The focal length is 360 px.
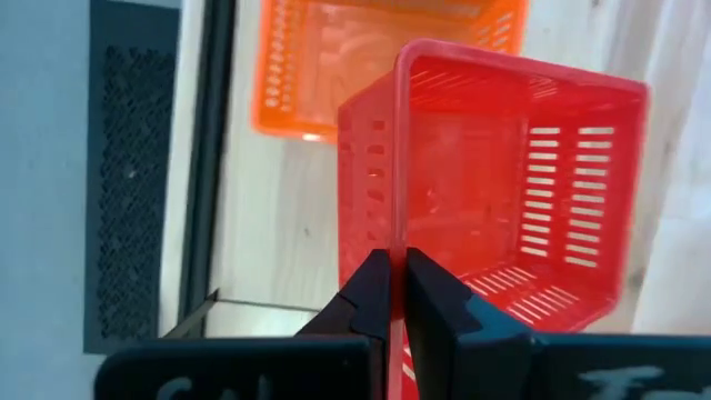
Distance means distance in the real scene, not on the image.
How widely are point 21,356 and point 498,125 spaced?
93.1cm

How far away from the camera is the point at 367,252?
0.122m

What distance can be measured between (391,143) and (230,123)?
0.228 m

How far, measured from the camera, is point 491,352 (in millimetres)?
46

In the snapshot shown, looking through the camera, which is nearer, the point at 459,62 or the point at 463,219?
the point at 459,62

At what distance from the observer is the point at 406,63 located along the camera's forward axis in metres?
0.098

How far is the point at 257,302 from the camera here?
29.7 cm

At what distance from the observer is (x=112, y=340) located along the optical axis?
2.006 feet

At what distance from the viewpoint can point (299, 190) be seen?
0.283 meters

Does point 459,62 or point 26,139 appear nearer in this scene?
point 459,62

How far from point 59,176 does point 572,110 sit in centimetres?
79.3

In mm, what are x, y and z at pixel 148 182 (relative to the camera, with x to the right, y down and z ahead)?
(-339, -34, 575)

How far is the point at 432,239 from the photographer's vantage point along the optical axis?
193 millimetres

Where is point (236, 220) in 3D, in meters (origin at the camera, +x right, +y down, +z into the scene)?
(-0.098, 0.013, 0.286)

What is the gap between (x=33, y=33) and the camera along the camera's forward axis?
0.610 meters

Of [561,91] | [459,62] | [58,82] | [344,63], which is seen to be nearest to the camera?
[459,62]

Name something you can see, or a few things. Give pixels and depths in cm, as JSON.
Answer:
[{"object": "red basket", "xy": [397, 227], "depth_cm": 9.7}]

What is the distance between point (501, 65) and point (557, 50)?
0.241 m
